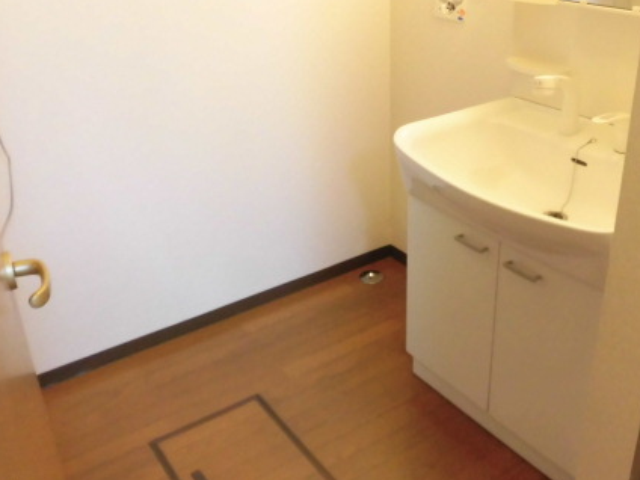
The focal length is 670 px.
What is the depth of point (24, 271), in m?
0.93
